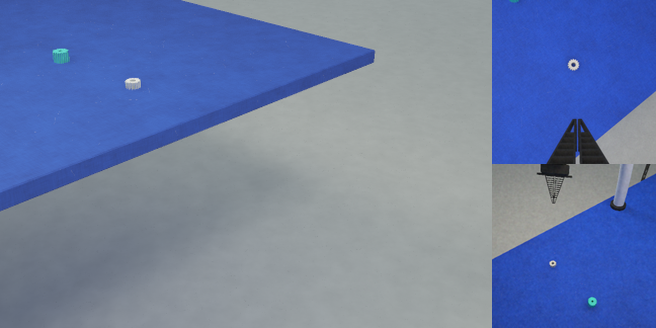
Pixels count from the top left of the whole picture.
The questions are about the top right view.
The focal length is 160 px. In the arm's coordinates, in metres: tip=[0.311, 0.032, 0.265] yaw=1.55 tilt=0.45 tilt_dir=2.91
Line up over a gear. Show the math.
Gear: pixel (573, 62)
Spot straight below the gripper: (567, 100)
Gap right in the image ≈ 0.015 m
Gap up in the image ≈ 0.095 m
Image right, in the arm's axes = (cos(yaw), sin(yaw)) = (cos(1.55), sin(1.55)) = (0.021, 1.000)
Image up, in the arm's axes = (-sin(yaw), cos(yaw)) = (-1.000, 0.021)
Move = gap right × image right + gap up × image up = 0.015 × (0.021, 1.000) + 0.095 × (-1.000, 0.021) = (-0.095, 0.017) m
New position = tip + move = (0.311, 0.032) + (-0.095, 0.017) = (0.216, 0.049) m
Distance to move = √((-0.095)² + 0.017²) = 0.097 m
Lined up before moving (within 0.02 m)? 0.097 ≥ 0.02, so no
